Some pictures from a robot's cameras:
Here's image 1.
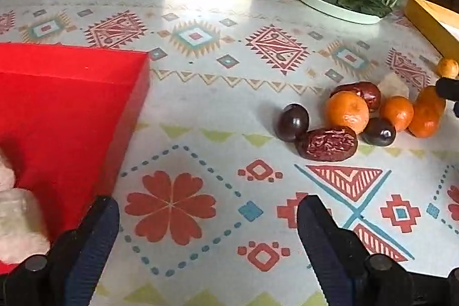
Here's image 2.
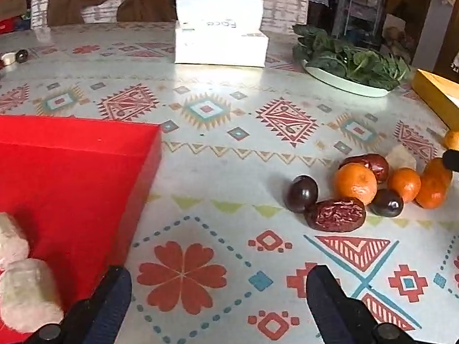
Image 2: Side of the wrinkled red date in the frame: right.
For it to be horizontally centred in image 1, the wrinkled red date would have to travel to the left.
